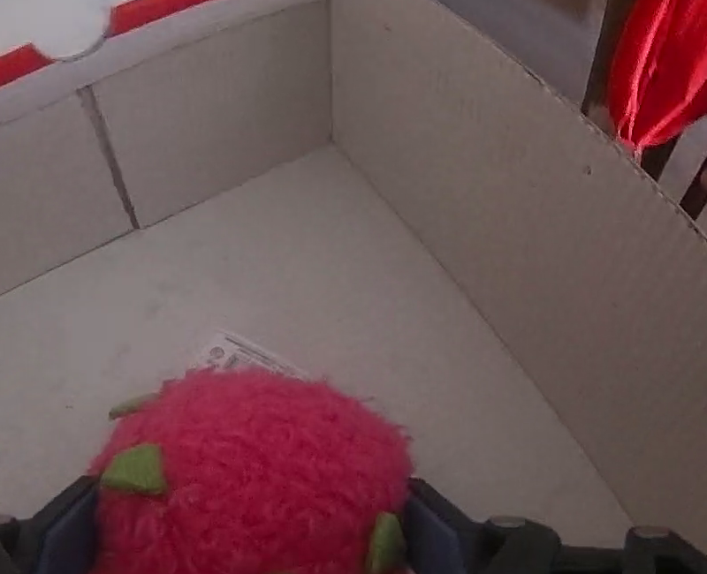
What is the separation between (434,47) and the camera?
7.74 inches

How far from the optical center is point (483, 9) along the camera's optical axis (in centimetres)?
168.9

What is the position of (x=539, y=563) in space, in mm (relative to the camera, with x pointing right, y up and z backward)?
(28, -39, -86)

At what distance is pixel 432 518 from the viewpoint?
0.120 metres

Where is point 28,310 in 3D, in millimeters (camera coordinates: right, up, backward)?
(-132, -8, -246)

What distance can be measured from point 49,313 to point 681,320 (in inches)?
8.91

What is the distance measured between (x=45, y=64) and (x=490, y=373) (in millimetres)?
187

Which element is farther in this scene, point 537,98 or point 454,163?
point 454,163

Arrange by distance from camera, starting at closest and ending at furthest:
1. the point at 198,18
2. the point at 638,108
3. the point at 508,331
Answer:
the point at 198,18 → the point at 508,331 → the point at 638,108

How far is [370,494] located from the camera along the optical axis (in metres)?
0.127

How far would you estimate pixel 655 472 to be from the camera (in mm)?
183

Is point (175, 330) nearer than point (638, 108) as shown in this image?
Yes

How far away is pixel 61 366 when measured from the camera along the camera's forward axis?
0.766ft

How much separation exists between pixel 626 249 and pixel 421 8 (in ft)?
0.309

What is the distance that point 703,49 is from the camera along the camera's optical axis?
445 millimetres

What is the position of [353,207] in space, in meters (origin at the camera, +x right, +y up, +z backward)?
(0.000, 0.033, -0.279)

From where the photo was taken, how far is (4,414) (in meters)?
0.221

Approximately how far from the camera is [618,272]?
16.9 cm

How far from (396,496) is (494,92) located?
0.380 feet

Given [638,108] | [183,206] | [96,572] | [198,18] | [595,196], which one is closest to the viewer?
[96,572]

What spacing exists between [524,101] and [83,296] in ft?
0.601

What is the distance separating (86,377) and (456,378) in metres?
0.137

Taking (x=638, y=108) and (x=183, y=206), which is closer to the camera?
(x=183, y=206)
